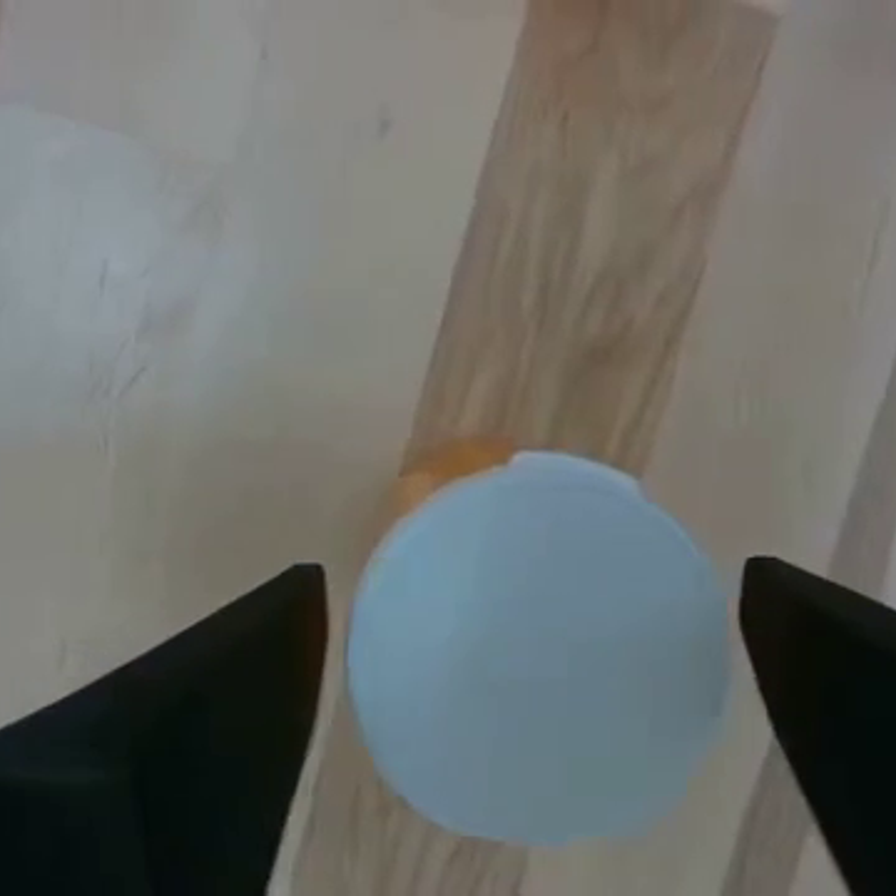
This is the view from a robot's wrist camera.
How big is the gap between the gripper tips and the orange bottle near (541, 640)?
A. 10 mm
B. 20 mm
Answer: B
